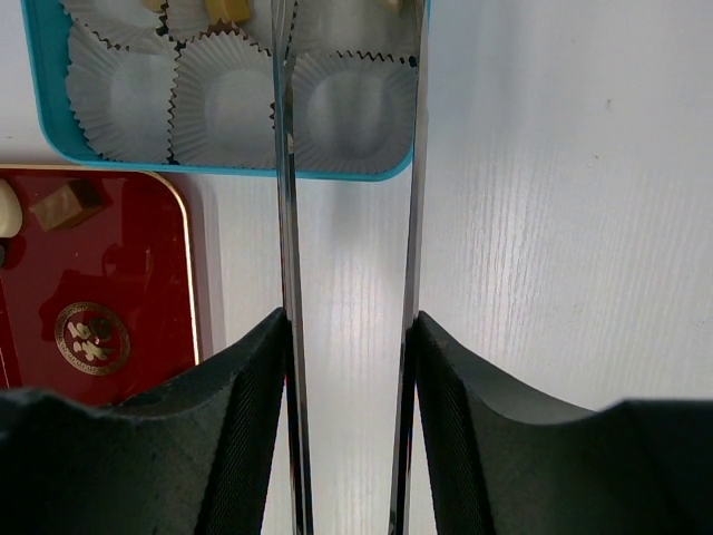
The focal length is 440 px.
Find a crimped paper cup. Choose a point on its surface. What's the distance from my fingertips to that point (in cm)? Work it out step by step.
Where the fingertips would meet: at (350, 319), depth ≈ 14.9 cm
Crimped paper cup: at (354, 105), depth ≈ 24.8 cm
Forward = object depth - fingertip depth = 24.8 - 14.9 = 9.9 cm
Right of the fingertips ≈ 0.1 cm
Down from the fingertips ≈ -11.0 cm
Straight-line distance = √(forward² + right² + down²) = √(9.9² + 0.1² + (-11.0)²) = 14.8 cm
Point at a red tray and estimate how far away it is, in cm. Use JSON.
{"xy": [97, 309], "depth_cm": 29.4}
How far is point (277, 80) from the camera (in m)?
0.231
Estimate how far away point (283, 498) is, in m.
0.325
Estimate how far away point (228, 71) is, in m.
0.245
